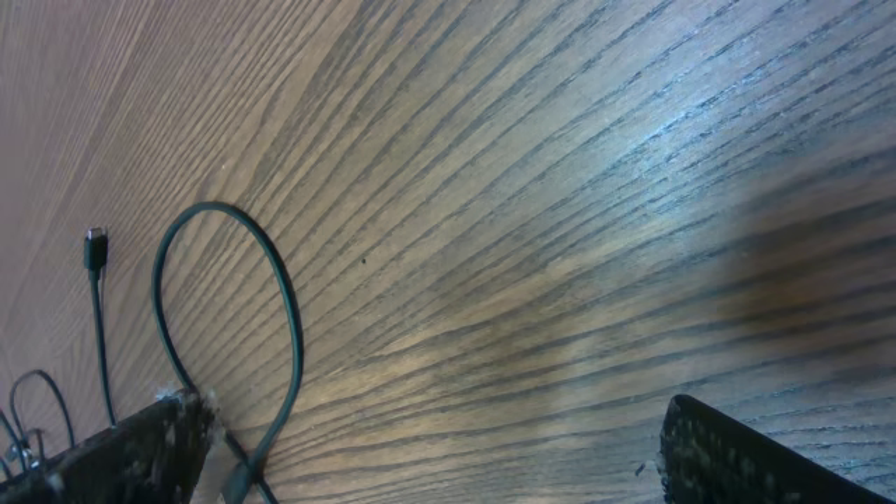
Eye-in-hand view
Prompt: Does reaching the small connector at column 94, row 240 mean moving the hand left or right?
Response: Left!

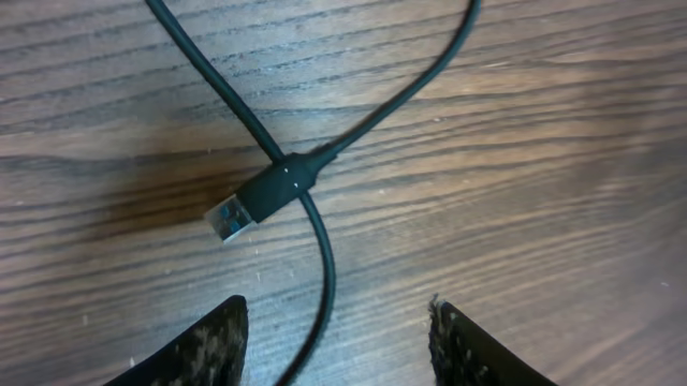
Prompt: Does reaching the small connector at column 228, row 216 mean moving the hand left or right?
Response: Left!

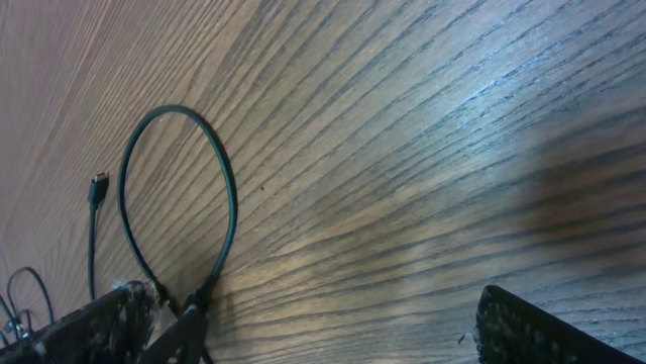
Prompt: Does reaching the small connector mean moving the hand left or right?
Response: Left!

